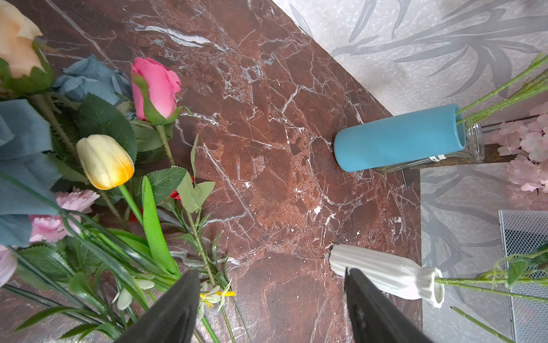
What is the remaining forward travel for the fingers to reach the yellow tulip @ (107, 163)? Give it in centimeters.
8.2 cm.
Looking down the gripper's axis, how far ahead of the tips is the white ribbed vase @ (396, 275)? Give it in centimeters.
13.9 cm.
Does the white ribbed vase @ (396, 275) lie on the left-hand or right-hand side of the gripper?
Right.
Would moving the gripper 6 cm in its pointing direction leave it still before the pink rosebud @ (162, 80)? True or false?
True.
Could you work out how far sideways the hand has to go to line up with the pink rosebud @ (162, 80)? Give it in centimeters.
10.8 cm to the left.
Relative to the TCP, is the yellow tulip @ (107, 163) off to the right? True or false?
False.
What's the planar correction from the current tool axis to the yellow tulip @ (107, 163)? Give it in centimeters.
13.8 cm to the left, then 2.1 cm up.
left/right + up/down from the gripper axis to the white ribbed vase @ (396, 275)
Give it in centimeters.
19.8 cm to the right, then 19.0 cm down.
